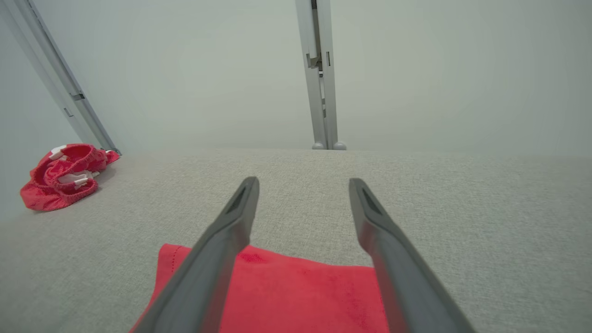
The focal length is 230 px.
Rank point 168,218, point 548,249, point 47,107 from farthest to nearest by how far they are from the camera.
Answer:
1. point 47,107
2. point 168,218
3. point 548,249

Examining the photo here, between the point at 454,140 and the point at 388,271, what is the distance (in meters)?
0.69

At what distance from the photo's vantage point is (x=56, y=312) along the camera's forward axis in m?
0.22

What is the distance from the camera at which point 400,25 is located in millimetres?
519

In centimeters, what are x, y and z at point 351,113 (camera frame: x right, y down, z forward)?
(16.4, -15.2, 66.4)

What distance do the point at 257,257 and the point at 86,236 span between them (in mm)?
280

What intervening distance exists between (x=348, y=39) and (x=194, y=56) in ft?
1.53

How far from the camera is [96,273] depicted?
255 millimetres

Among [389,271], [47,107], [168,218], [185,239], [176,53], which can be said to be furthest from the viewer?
[47,107]

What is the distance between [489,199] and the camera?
0.26m

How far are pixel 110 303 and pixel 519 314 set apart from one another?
35.9 centimetres

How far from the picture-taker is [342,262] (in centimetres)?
21.6

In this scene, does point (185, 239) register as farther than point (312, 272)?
Yes

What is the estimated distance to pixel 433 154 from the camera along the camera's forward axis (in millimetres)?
363

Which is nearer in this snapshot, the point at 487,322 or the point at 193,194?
the point at 487,322

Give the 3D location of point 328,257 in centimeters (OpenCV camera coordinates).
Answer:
(3.2, 9.0, 22.2)

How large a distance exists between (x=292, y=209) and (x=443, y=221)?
0.546ft

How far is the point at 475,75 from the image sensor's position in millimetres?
525

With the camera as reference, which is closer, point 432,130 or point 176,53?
point 432,130

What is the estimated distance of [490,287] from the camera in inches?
6.96

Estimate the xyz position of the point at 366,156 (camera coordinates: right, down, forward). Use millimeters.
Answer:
(121, -17, 388)

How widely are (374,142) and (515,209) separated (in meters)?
0.47

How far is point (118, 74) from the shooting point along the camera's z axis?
2.685ft
